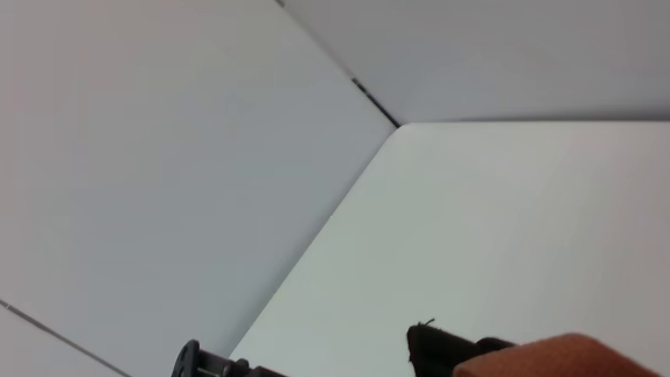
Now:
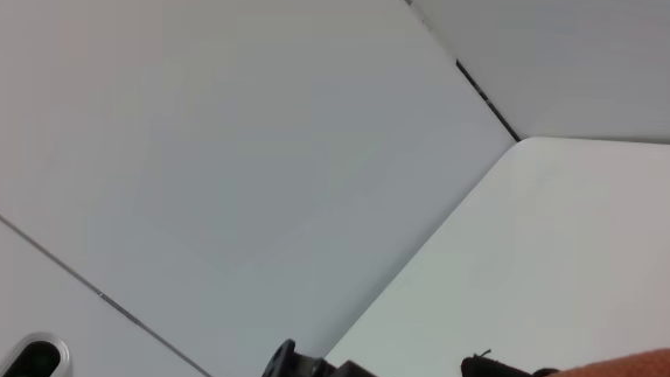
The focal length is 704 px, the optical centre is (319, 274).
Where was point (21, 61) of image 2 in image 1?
out of view
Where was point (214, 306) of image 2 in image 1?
[121, 306]
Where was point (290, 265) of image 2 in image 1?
[193, 261]
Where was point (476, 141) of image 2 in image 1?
[360, 130]
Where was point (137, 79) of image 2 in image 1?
[22, 92]
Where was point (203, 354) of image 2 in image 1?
[115, 354]
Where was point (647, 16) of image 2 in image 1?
[487, 10]
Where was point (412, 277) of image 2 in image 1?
[311, 262]
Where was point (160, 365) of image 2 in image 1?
[73, 369]
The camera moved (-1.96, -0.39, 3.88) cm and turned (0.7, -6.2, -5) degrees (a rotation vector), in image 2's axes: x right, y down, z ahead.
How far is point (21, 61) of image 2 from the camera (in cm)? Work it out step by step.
Same point in image 1: out of view, so can't triangulate
Estimated depth ≈ 56.9 cm
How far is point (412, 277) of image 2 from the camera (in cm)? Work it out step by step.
Same point in image 1: (311, 262)
Lens distortion: small
Without the rotation = (311, 262) rotated by (-0.7, 6.2, 5) degrees = (388, 273)
Parallax in x = 388 - 412 = -24 px
Pixels from centre = 388 - 319 = 69 px
Depth = (focal length · move right - pixels from centre · move ahead) / parallax = (704 · (-1.96) - 69 · 3.88) / (-24) = (-1379.84 - 267.72) / (-24) = -1647.56 / (-24) = 68.6 cm
